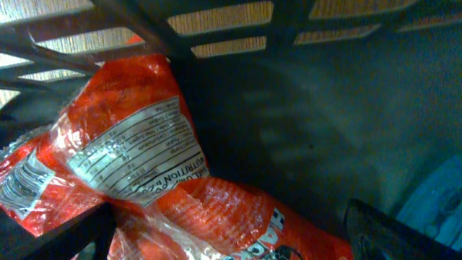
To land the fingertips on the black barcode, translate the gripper 7.7 cm left, 1.5 cm up and 0.2 cm back.
